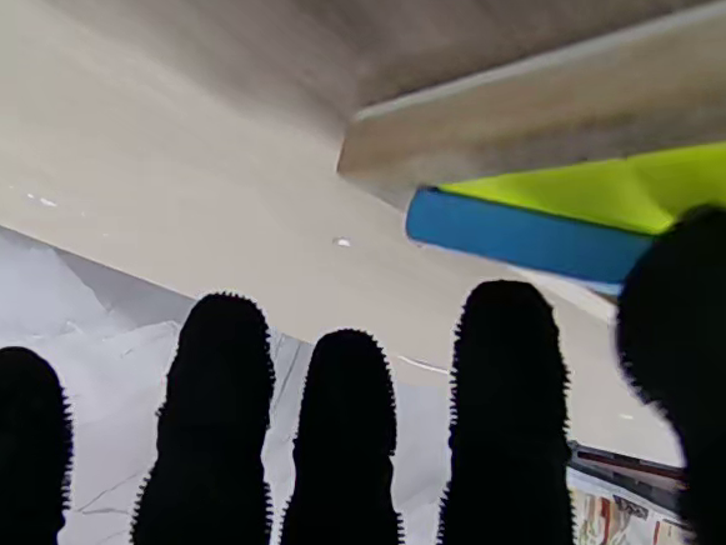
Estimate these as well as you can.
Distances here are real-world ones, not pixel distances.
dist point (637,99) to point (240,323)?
6.7 cm.
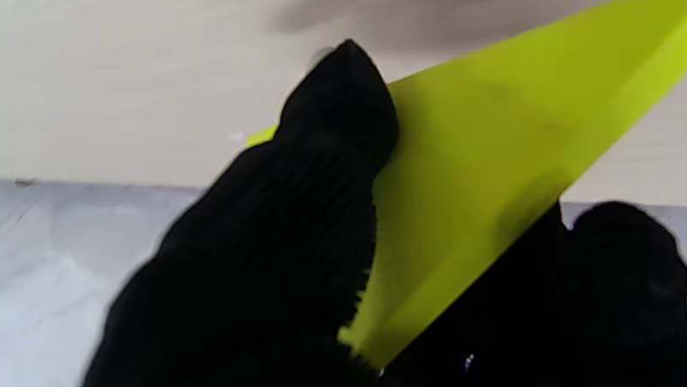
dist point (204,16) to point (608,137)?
14.5 cm.
